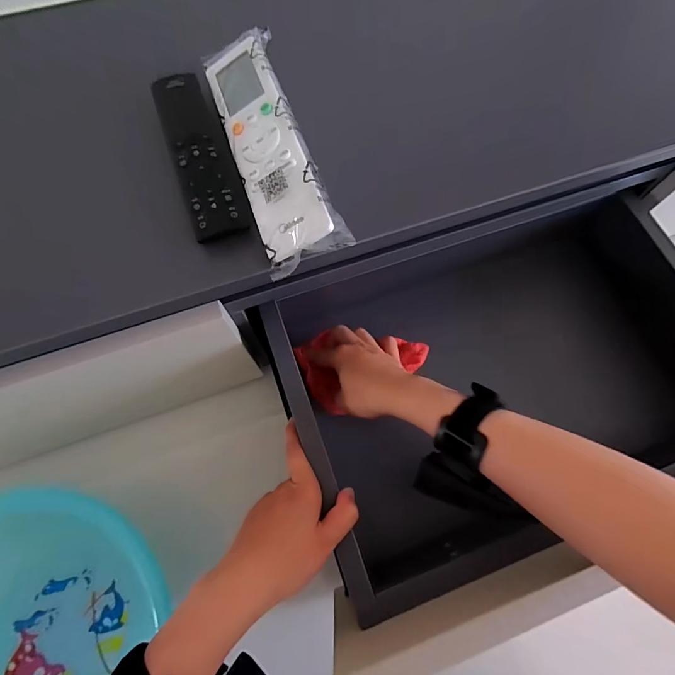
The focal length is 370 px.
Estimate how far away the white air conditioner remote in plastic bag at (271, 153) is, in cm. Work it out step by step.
Edges: (226, 46), (312, 255)
Physical span parallel to the image plane ≈ 16.4 cm
Apparent span = sqrt((312 - 226)^2 + (255 - 46)^2) = 226 px
Distance from the camera = focal length * physical span / apparent span = 370 * 16.4 / 226 = 26.8 cm
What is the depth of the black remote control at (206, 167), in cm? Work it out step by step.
Edges: (175, 73), (226, 236)
Physical span parallel to the image plane ≈ 12.7 cm
Apparent span = sqrt((226 - 175)^2 + (236 - 73)^2) = 171 px
Distance from the camera = focal length * physical span / apparent span = 370 * 12.7 / 171 = 27.5 cm
